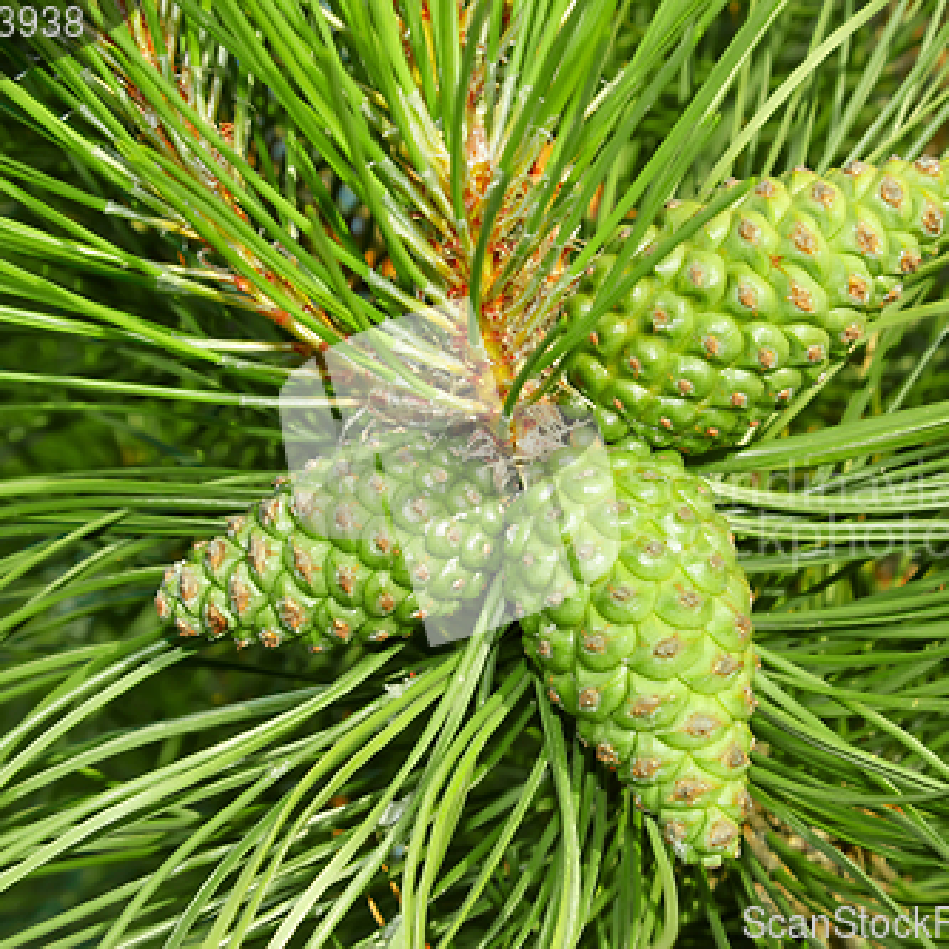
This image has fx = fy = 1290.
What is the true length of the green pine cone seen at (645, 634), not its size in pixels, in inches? That's around 2.8 inches.
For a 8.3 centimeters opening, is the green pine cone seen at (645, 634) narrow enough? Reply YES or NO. YES
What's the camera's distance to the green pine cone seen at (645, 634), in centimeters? About 20.9 centimeters from the camera.
